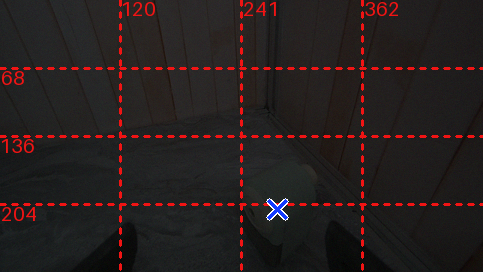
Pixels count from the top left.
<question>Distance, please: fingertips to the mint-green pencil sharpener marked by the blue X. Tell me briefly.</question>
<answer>9.5 cm.</answer>
